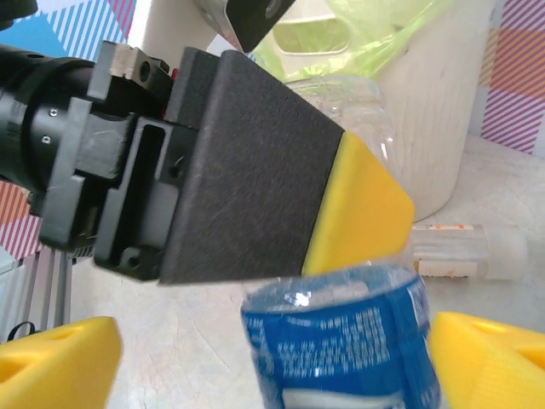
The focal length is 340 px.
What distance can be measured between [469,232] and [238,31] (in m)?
0.33

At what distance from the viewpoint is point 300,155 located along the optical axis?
0.266 ft

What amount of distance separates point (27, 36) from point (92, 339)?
1.797 feet

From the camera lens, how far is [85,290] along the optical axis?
50.3cm

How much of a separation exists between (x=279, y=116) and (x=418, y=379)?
89mm

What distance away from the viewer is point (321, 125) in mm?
81

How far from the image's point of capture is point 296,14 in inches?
12.10

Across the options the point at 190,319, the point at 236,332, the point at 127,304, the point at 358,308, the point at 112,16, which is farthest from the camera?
the point at 112,16

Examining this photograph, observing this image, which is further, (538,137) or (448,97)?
(538,137)

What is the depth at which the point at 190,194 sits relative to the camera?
8.0cm

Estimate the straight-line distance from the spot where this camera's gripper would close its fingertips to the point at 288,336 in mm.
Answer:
10

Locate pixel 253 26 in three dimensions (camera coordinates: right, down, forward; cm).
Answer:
(-0.6, -7.2, 13.3)

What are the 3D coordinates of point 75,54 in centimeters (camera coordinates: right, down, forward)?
(-28.9, -22.6, 49.6)

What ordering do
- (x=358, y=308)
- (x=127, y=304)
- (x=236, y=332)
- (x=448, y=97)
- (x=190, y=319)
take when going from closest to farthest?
(x=358, y=308)
(x=448, y=97)
(x=236, y=332)
(x=190, y=319)
(x=127, y=304)

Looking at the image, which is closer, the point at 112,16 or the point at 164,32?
the point at 164,32

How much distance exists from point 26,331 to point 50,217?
47.6 centimetres

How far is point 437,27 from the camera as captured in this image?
0.28m

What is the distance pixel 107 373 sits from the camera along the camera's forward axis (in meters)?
0.09

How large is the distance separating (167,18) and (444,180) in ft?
1.33

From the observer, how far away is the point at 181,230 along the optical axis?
0.08 metres

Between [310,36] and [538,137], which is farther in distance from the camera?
[538,137]

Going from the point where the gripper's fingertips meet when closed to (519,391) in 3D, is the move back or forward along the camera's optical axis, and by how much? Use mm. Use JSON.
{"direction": "back", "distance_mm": 32}

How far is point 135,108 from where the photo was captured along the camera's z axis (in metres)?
0.10

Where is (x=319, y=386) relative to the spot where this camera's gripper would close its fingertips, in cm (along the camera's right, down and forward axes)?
(1.4, 1.8, 0.5)

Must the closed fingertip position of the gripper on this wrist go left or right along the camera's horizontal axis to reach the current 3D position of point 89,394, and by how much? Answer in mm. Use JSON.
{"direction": "left", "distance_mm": 44}

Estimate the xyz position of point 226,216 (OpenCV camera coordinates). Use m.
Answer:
(-0.010, 0.002, 0.080)

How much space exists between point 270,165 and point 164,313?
0.40m
